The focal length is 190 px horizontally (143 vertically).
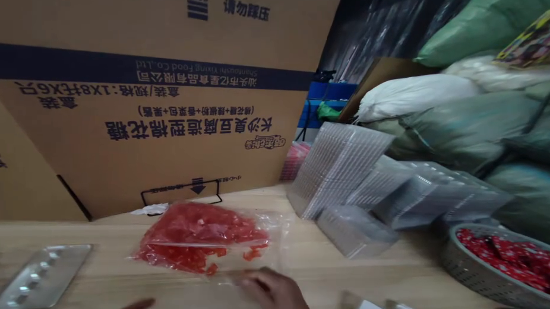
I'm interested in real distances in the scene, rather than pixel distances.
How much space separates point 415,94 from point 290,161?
2.653ft

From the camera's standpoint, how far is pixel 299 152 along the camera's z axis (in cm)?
76.4

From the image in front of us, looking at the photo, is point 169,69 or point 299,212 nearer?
point 169,69

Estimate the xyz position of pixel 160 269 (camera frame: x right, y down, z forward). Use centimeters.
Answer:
(-23.2, 31.6, 30.8)

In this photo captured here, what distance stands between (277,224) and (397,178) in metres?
0.355

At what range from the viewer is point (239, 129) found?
0.523m

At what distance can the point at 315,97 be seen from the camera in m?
1.711

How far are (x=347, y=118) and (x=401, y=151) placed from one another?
1.504 feet

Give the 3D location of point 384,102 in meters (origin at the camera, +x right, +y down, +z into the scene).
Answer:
(0.555, -0.352, 1.235)

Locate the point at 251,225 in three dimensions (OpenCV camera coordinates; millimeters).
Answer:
(-61, 260, 487)

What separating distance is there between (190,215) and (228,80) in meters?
0.431

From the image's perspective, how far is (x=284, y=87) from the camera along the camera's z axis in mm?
534

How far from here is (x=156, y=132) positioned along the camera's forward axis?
39.4 cm

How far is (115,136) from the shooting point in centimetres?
34.6

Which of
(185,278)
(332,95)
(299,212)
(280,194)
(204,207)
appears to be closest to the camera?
(185,278)

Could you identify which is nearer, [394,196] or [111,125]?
[111,125]

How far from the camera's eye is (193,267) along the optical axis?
33.5cm

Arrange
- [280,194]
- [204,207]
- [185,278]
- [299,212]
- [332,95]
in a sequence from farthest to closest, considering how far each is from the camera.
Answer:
[332,95], [280,194], [299,212], [204,207], [185,278]

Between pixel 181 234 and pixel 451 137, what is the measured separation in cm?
108.9

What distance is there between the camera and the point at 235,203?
22.35 inches

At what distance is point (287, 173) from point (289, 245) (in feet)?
1.269

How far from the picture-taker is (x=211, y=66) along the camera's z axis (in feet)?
1.297

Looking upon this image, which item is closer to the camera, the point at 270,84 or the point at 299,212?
the point at 270,84
